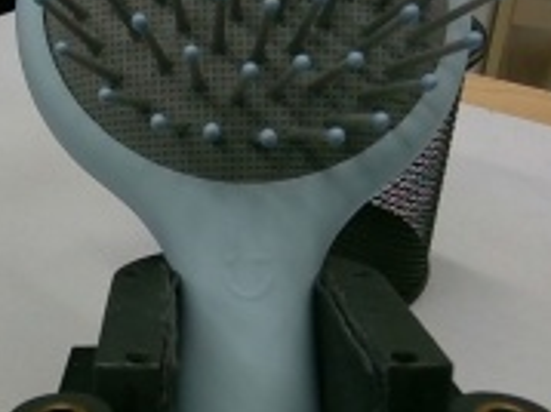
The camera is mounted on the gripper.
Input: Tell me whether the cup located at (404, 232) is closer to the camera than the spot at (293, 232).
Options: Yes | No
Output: No
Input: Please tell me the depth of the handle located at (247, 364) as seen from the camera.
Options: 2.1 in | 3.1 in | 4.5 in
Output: 3.1 in
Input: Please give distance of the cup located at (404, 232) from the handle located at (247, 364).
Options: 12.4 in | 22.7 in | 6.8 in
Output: 6.8 in
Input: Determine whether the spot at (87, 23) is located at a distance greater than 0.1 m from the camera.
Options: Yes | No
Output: No
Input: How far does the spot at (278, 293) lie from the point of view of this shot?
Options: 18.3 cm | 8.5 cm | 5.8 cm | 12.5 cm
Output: 8.5 cm
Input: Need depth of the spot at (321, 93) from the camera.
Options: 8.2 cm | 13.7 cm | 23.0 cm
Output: 8.2 cm
